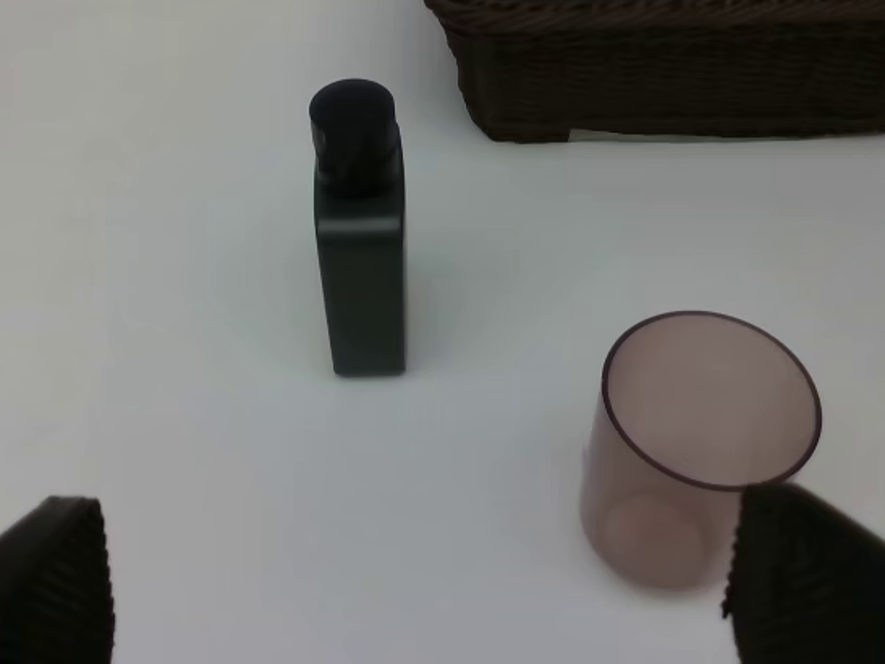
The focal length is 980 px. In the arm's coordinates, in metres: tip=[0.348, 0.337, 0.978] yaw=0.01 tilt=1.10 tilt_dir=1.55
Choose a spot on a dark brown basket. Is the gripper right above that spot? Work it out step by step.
Dark brown basket: at (728, 12)
Going straight down, the gripper lands: below the image
Error right in the image ≈ 0.157 m
Error up in the image ≈ 0.317 m
Image right, in the arm's axes = (cos(yaw), sin(yaw)) = (cos(0.01), sin(0.01)) = (1.000, 0.010)
Image up, in the arm's axes = (-sin(yaw), cos(yaw)) = (-0.010, 1.000)
Move = error right × image right + error up × image up = 0.157 × (1.000, 0.010) + 0.317 × (-0.010, 1.000) = (0.154, 0.319) m
Target = tip + move = (0.348, 0.337) + (0.154, 0.319) = (0.502, 0.656) m
Distance to move = √(0.154² + 0.319²) = 0.354 m
Lined up (within 0.02 m)? 0.354 ≥ 0.02, so no
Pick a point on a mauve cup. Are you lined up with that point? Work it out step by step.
Mauve cup: at (711, 405)
Going straight down, the gripper lands: below the image
Error right in the image ≈ 0.120 m
Error up in the image ≈ 0.134 m
Image right, in the arm's axes = (cos(yaw), sin(yaw)) = (cos(0.01), sin(0.01)) = (1.000, 0.010)
Image up, in the arm's axes = (-sin(yaw), cos(yaw)) = (-0.010, 1.000)
Move = error right × image right + error up × image up = 0.120 × (1.000, 0.010) + 0.134 × (-0.010, 1.000) = (0.119, 0.135) m
Target = tip + move = (0.348, 0.337) + (0.119, 0.135) = (0.467, 0.472) m
Distance to move = √(0.119² + 0.135²) = 0.180 m
Lined up (within 0.02 m)? 0.180 ≥ 0.02, so no
